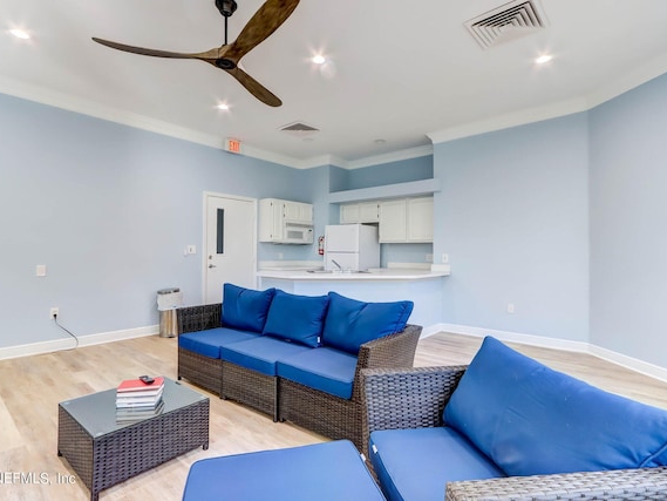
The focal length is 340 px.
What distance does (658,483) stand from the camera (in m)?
0.78

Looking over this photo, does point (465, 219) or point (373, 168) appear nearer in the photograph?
point (465, 219)

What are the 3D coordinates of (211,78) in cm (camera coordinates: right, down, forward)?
(-125, -175, 346)

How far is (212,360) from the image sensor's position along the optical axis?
2.64m

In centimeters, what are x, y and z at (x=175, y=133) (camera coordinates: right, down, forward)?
(-225, -166, 479)

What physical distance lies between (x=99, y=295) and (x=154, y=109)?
2398 millimetres

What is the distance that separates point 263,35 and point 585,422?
2461mm

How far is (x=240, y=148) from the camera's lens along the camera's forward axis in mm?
5646

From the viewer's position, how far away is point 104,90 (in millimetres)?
3717

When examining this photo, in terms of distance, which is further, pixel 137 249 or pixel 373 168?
pixel 373 168

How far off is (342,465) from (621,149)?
419cm

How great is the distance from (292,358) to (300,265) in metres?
4.56

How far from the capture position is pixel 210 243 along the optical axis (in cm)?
527

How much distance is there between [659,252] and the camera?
324 cm

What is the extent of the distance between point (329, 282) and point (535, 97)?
10.5 feet

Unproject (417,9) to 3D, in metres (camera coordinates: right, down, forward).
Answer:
(0.62, -1.77, 2.55)

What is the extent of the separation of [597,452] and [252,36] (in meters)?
2.53

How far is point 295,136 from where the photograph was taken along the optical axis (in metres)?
5.35

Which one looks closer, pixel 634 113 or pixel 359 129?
pixel 634 113

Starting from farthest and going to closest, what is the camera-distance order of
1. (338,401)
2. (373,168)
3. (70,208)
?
(373,168) > (70,208) > (338,401)

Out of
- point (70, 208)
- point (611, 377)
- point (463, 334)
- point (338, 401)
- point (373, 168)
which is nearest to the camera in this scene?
point (338, 401)

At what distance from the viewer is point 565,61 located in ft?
10.9

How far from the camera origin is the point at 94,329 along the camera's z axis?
4.05m
